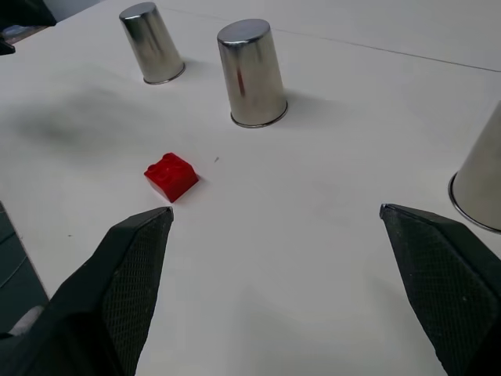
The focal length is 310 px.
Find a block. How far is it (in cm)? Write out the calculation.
Pixel: (171, 176)
Edge pixels: (155, 189), (187, 162)
Span in pixels = sqrt((187 - 155)**2 + (189 - 162)**2) = 42 px
Physical span ~ 3.3 cm
Distance from the camera = focal length * physical span / span in pixels = 310 * 3.3 / 42 = 24.4 cm
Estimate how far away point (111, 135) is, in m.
0.33
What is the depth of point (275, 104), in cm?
28.3
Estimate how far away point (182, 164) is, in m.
0.25
